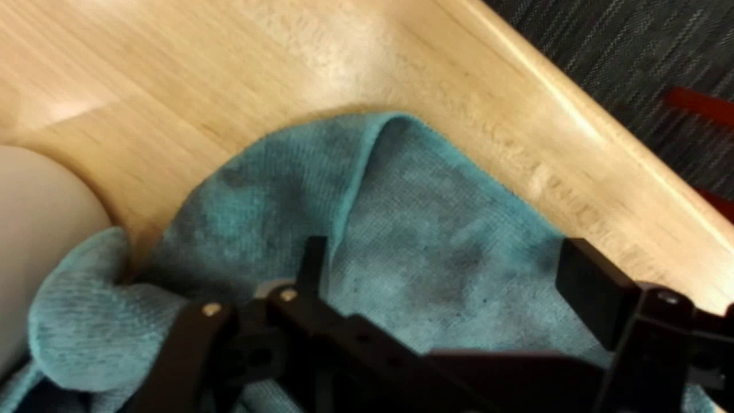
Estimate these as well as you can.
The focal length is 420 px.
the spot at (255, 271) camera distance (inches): 6.5
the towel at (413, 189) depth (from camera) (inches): 6.4
